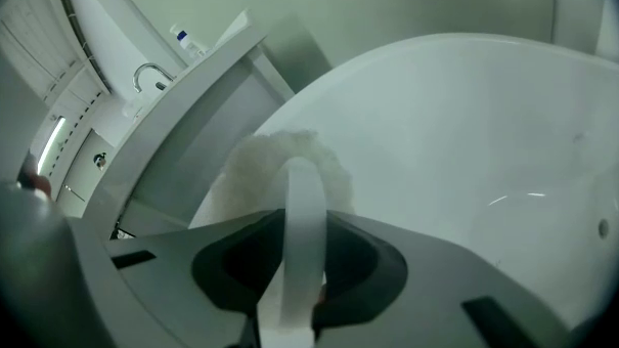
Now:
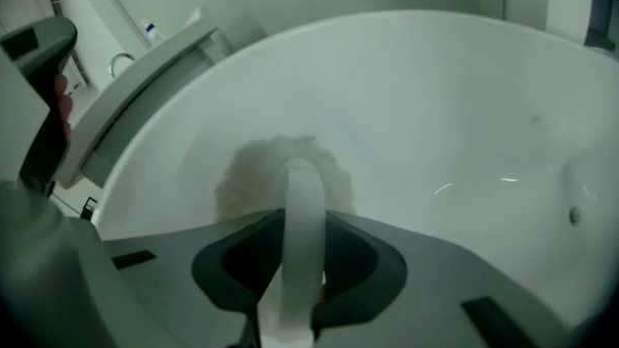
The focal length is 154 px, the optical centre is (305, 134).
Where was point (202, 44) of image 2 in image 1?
[249, 55]
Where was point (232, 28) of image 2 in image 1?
[275, 33]
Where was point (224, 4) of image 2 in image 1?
[264, 6]
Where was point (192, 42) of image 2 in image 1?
[241, 56]
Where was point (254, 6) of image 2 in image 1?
[302, 9]
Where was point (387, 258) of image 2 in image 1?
on the gripper
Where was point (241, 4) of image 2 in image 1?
[286, 6]
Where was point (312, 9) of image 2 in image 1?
[372, 14]
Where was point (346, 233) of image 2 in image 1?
on the gripper
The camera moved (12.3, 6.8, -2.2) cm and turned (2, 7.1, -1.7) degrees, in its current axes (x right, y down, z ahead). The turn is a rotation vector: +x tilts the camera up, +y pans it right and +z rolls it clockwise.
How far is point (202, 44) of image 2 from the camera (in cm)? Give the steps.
In image 1: (249, 55)
Lens distortion: too large to triangulate
Depth ≈ 34.3 cm
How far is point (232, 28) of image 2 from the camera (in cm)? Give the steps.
In image 1: (275, 33)
Lens distortion: too large to triangulate
Depth ≈ 48.3 cm
